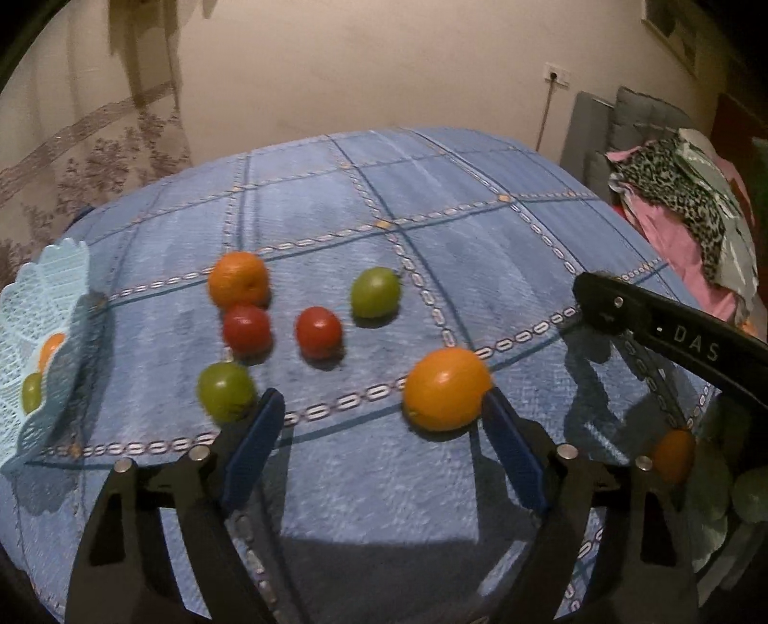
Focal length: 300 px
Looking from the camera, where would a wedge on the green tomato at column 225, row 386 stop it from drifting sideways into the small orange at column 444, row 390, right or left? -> right
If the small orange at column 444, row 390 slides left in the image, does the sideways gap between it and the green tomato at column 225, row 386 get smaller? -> yes
